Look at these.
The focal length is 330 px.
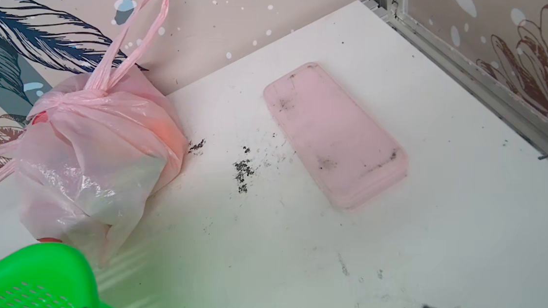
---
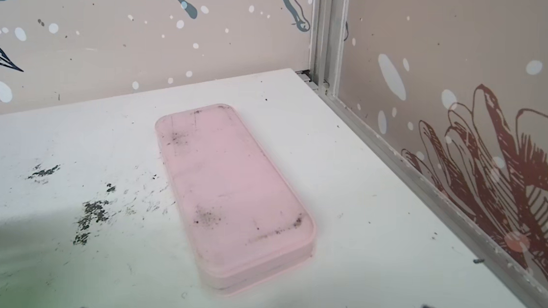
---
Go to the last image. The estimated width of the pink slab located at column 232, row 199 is 9 cm.
